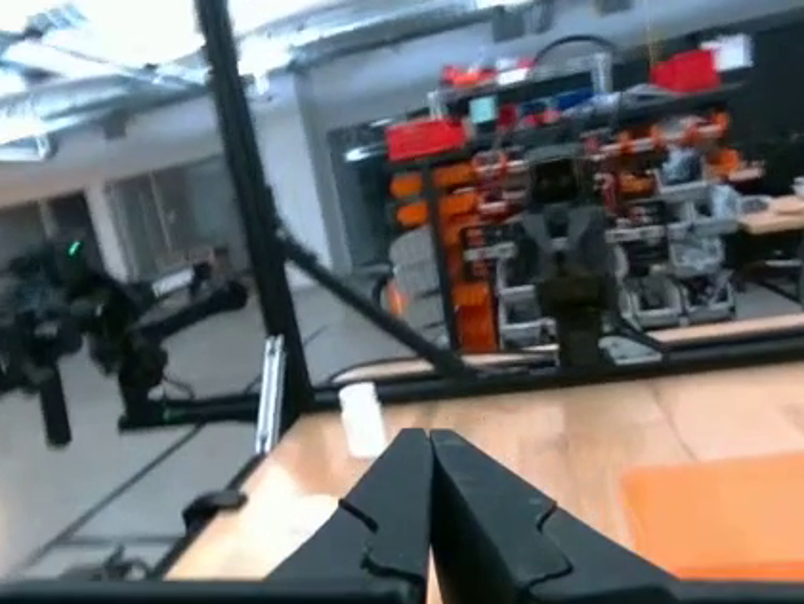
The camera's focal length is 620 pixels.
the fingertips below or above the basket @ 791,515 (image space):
above
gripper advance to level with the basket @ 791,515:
0.205 m
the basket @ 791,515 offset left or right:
right: 0.239 m
